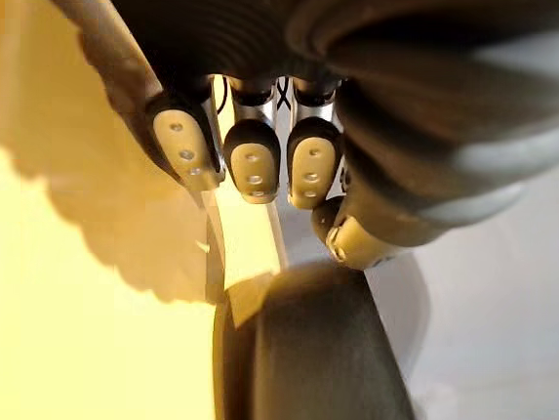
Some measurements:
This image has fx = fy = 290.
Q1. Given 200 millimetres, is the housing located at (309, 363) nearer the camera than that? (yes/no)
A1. yes

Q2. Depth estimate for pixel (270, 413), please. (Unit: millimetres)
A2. approximately 109 millimetres

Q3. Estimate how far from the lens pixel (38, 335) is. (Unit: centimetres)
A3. approximately 6.1 centimetres

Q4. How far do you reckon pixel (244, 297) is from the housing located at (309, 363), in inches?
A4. approximately 1.6 inches

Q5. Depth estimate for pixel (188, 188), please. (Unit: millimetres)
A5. approximately 117 millimetres

